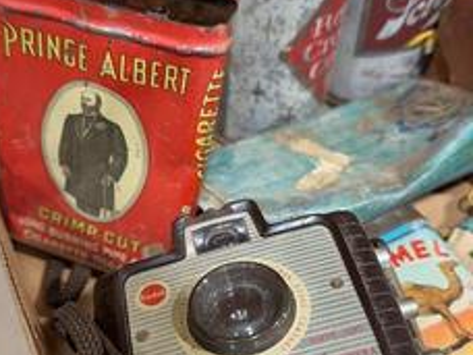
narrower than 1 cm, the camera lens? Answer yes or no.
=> No.
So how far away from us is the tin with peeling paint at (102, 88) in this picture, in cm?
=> It's 49.7 cm away.
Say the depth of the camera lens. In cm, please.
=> Approximately 44.9 cm.
